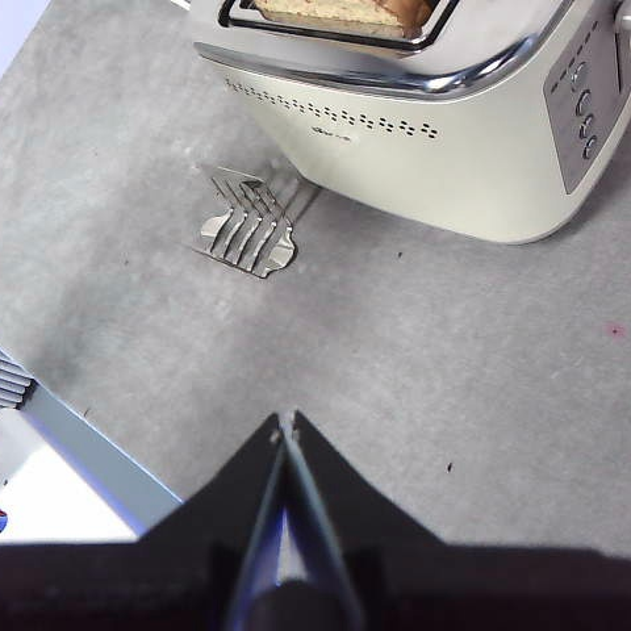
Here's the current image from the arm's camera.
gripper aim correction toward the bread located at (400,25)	5.6 centimetres to the right / 9.8 centimetres up
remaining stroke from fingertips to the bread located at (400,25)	22.1 centimetres
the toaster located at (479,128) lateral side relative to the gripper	Right
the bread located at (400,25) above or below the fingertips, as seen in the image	Above
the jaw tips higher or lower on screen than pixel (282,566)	Higher
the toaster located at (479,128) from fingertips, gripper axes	9.5 centimetres to the right / 5.1 centimetres up / 20.6 centimetres forward
